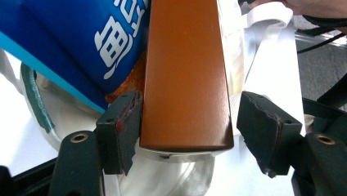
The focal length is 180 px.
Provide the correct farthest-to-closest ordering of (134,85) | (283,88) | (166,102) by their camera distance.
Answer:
1. (283,88)
2. (134,85)
3. (166,102)

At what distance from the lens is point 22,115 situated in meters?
0.256

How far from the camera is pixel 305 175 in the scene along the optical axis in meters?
0.063

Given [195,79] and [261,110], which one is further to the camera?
[195,79]

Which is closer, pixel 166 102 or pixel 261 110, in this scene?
pixel 261 110

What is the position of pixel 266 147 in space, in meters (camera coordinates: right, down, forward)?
(0.041, 0.022, 0.078)

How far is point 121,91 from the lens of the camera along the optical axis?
0.170m

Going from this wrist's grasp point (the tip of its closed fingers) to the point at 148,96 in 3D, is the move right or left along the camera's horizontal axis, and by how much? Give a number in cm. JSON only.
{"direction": "left", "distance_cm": 2.5}

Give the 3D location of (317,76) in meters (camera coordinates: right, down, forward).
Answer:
(0.859, -0.123, 1.043)

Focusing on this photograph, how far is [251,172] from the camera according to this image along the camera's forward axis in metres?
0.237

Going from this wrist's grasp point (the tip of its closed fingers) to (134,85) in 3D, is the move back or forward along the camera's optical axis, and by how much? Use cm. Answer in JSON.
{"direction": "forward", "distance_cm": 6.2}

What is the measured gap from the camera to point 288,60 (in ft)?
1.031

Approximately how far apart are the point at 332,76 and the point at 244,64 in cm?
121.7

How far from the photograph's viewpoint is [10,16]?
2.78 inches

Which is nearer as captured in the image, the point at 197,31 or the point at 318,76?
the point at 197,31

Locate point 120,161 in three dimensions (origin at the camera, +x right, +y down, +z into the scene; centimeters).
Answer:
(-2.2, 2.7, 7.4)

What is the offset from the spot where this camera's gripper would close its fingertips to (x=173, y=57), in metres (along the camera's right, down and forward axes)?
(-0.010, -0.034, 0.009)

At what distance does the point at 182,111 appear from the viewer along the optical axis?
99 mm

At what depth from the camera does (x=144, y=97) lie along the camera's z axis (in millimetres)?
104

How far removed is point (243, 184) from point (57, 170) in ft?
0.780

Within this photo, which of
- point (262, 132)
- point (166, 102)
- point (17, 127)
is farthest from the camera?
point (17, 127)

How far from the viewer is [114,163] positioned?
74 mm

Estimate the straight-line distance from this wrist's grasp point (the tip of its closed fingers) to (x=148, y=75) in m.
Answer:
0.033

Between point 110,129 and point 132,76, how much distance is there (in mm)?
109

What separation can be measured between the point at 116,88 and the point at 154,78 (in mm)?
63

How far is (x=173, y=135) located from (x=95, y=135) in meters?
0.040

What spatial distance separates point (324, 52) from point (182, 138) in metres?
1.446
